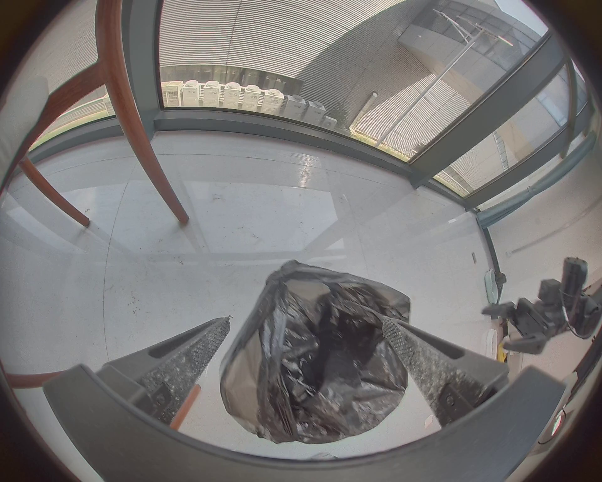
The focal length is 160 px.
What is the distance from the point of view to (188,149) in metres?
0.455

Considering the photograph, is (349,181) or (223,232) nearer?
(223,232)

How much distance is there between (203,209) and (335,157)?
615 millimetres

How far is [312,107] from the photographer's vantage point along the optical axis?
57.2cm

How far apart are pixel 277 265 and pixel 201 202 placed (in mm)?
283

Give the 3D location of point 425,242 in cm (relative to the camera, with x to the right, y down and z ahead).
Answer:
(69.5, 1.0, 77.7)

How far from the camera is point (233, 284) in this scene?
0.379m

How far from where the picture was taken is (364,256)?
56.7cm

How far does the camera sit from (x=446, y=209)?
115.1 cm

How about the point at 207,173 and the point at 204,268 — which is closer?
the point at 204,268

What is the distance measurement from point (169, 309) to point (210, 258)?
163mm

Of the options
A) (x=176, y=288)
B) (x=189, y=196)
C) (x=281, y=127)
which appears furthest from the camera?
(x=281, y=127)

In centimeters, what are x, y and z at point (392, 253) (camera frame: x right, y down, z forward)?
(38.6, 5.3, 63.3)

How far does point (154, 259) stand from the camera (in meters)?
0.320

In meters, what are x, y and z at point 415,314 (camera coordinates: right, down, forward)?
(0.490, 0.314, 0.570)

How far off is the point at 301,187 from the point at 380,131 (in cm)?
57.7

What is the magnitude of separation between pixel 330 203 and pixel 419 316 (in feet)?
2.052

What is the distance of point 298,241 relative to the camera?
1.603ft

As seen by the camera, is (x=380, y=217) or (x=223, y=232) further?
(x=380, y=217)

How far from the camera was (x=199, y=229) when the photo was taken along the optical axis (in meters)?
0.392

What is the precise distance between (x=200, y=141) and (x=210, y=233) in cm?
37.9

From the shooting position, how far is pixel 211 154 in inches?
18.98

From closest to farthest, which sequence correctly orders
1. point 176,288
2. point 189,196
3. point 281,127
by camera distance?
point 176,288
point 189,196
point 281,127
